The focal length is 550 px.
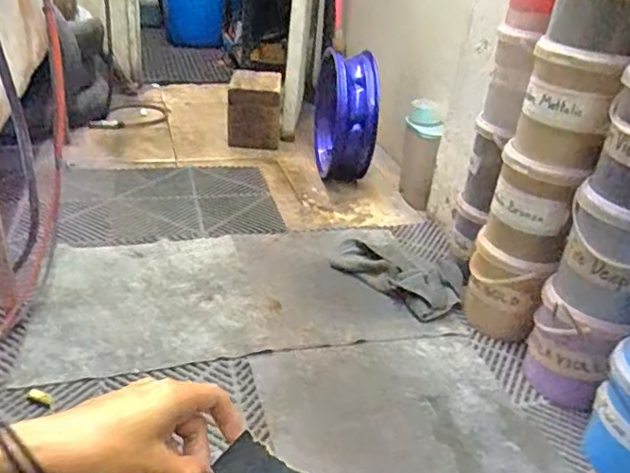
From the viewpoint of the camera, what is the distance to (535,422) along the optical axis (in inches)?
33.35

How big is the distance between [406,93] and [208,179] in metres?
0.695

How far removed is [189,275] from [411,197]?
738 millimetres

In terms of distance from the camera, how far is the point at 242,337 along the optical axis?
0.933m

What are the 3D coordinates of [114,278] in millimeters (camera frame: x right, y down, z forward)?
(-377, 79, 1041)

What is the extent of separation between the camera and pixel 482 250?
1015mm

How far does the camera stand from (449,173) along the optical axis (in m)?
1.318

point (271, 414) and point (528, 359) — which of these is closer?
point (271, 414)

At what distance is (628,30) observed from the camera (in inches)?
29.03

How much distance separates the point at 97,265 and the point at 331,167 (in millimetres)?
704

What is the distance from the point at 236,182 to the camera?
1.475 metres

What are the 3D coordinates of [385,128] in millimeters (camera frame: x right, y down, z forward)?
(225, -346, 1766)

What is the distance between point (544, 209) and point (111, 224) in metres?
0.892

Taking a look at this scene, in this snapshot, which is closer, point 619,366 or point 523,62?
point 619,366

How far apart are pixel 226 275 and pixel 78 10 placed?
1.135 m

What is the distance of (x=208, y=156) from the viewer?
5.462 feet

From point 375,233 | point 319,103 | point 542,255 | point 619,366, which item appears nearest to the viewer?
point 619,366

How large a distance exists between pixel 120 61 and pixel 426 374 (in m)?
1.687

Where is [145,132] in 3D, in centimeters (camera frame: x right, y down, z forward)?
(-55.2, -33.7, 179.4)

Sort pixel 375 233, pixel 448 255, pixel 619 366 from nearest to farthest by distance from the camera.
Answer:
1. pixel 619 366
2. pixel 448 255
3. pixel 375 233

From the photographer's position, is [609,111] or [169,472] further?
[609,111]

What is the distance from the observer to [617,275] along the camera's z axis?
0.763 m

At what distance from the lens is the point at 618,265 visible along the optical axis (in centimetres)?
75.8
